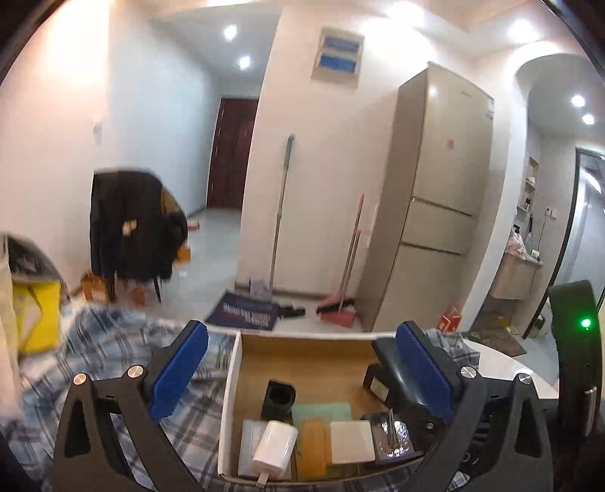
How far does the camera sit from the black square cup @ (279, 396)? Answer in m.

0.207

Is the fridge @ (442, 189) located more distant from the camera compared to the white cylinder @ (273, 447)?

yes

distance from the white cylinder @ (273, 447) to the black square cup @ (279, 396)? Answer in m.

0.078

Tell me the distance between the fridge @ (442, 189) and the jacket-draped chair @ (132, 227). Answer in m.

1.711

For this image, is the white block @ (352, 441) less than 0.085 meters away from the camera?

no

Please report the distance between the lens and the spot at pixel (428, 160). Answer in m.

1.007

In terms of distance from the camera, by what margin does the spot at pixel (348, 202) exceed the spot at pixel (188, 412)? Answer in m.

1.371

